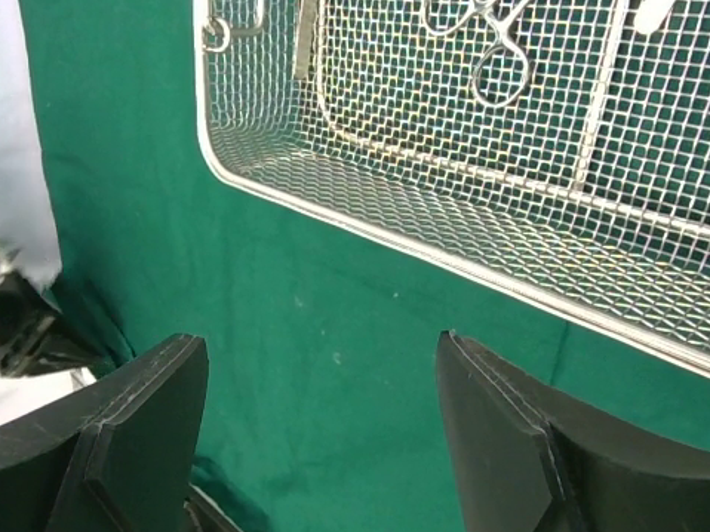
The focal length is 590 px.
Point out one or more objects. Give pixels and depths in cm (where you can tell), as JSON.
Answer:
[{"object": "tray", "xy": [443, 260], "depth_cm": 22.2}, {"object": "ring-handled clamp", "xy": [488, 15]}, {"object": "cloth", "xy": [295, 311], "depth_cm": 40.4}]

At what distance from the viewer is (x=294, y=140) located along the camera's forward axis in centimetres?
33.6

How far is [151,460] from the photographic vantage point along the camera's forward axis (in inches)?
4.04

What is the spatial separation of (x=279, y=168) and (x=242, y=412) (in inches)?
10.25

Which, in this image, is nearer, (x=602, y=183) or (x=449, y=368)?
(x=449, y=368)

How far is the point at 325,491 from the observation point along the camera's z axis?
0.438 metres

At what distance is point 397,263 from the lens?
0.328 metres

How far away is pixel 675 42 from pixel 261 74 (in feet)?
0.634

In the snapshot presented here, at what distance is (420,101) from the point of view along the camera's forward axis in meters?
0.285

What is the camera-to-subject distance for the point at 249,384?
473mm

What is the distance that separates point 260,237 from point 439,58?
0.189 meters

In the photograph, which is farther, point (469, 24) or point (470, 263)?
point (469, 24)

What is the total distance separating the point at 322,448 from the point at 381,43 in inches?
11.09

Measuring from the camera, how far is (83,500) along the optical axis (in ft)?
0.241

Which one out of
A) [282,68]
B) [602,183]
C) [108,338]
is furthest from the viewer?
[108,338]

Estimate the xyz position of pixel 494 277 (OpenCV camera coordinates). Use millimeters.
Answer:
(49, 4, 210)

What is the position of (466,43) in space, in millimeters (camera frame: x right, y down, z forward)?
(49, -99, 261)

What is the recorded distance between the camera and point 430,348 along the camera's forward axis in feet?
1.081
